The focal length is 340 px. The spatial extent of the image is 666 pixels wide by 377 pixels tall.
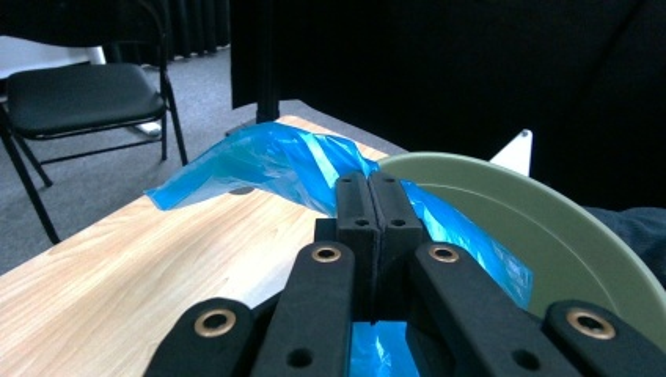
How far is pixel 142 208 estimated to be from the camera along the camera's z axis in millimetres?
467

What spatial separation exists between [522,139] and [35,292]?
53.8 cm

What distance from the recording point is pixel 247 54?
1.487 metres

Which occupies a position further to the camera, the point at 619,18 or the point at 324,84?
the point at 324,84

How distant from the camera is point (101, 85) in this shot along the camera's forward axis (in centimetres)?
106.0

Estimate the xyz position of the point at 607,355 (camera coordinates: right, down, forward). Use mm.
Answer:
(40, 24, 49)

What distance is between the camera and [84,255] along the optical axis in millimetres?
397

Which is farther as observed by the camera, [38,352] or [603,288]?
[38,352]

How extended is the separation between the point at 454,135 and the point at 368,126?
389 millimetres

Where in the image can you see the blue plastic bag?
[267,157]

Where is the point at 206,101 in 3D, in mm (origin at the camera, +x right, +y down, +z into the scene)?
(-740, -513, 1990)

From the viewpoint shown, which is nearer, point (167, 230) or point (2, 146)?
point (167, 230)

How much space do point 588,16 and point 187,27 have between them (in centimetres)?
224.6

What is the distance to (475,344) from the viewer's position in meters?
0.050

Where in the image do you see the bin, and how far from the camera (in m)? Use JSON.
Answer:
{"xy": [548, 228], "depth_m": 0.293}

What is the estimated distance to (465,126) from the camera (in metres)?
1.330

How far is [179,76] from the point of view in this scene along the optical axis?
2196mm

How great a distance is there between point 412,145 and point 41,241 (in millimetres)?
1403

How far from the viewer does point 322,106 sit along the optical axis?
1.648 m
